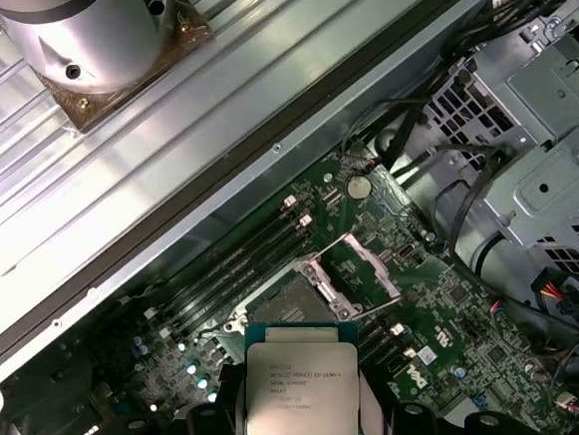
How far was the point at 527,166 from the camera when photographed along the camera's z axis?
26.2cm

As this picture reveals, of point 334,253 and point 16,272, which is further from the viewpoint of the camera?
point 16,272

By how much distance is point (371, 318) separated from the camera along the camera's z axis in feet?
1.09

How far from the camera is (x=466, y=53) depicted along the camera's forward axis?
0.937ft

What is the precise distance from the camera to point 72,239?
365 millimetres

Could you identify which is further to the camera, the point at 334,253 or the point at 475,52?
the point at 334,253

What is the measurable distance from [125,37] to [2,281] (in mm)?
253

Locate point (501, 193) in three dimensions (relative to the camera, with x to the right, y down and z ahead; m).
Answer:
(0.139, -0.016, 0.261)

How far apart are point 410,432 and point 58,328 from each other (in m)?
0.17

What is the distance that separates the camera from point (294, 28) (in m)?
0.38

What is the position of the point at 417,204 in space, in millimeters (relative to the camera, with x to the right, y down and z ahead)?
(114, -12, 357)

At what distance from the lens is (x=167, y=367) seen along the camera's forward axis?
0.33m

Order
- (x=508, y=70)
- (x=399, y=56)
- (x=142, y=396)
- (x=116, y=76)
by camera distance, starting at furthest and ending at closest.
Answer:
(x=116, y=76)
(x=142, y=396)
(x=508, y=70)
(x=399, y=56)

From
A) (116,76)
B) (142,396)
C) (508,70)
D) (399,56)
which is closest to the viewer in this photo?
(399,56)

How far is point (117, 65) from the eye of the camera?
342mm

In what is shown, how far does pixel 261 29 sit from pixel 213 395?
33.6cm

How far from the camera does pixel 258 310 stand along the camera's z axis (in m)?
0.33

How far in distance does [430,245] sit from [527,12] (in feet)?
0.59

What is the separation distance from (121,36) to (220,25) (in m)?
0.10

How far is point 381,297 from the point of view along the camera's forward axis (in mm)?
335

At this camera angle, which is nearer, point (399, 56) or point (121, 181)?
point (399, 56)

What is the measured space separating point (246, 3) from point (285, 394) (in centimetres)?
36.9

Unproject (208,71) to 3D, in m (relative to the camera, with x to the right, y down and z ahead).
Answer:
(-0.078, -0.141, 0.380)
